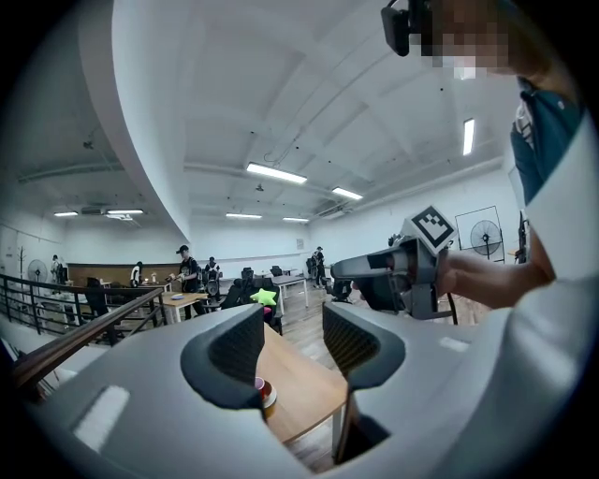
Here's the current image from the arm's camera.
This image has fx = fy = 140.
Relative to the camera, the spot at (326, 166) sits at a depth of 11.9 ft.
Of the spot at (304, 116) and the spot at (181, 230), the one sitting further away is the spot at (181, 230).
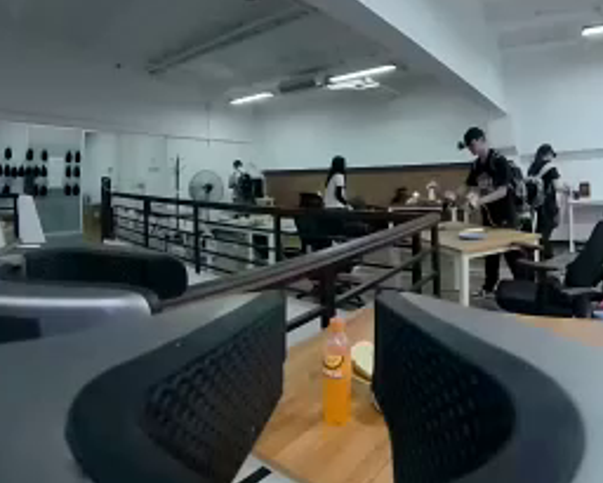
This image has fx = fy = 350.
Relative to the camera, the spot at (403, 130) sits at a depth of 19.9 ft.
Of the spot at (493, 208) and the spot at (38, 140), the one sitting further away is the spot at (38, 140).
